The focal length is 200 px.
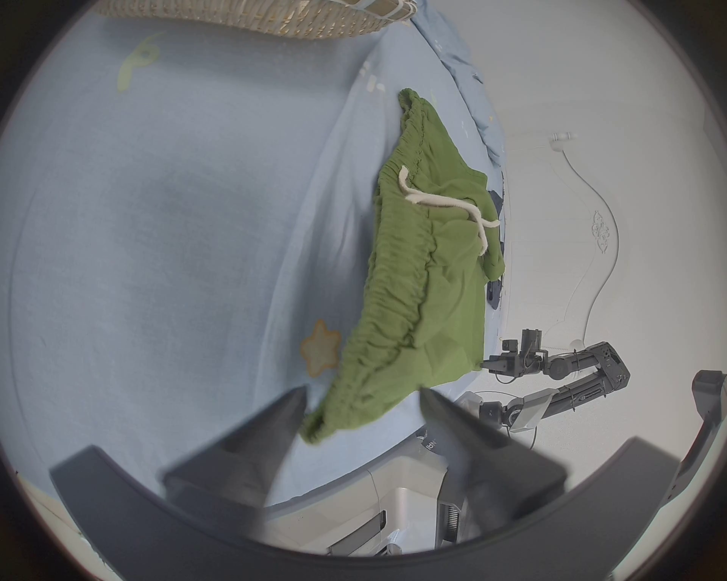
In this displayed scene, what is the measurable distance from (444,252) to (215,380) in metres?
0.153

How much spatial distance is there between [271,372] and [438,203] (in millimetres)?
172

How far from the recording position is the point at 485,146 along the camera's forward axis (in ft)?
2.075

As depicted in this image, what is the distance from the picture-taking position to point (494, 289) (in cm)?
58.7

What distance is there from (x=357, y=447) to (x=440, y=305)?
16.2 centimetres

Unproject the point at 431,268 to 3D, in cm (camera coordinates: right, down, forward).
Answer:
(4.2, -1.4, 11.9)

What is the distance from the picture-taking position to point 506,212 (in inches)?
36.98

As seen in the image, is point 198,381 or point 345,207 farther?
point 345,207

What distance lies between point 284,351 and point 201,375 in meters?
0.047

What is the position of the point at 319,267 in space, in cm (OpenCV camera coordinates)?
(-2.8, -1.5, 12.3)

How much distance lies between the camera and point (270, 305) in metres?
0.100

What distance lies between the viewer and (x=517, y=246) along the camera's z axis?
0.880 metres

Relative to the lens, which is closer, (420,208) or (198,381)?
(198,381)

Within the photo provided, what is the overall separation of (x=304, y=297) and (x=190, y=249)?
0.220 feet

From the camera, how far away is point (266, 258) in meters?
0.097

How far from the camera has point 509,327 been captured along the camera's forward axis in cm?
85.5

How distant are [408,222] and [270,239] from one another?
0.276 feet

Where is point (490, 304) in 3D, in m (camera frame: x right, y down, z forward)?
(0.427, 0.044, 0.591)

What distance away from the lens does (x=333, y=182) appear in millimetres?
124

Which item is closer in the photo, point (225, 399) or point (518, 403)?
point (225, 399)

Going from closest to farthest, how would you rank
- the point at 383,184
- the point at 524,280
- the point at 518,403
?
the point at 383,184 < the point at 518,403 < the point at 524,280

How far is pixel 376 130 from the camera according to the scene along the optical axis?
0.149m

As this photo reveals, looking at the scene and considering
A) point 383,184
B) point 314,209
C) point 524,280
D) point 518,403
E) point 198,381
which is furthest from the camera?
point 524,280
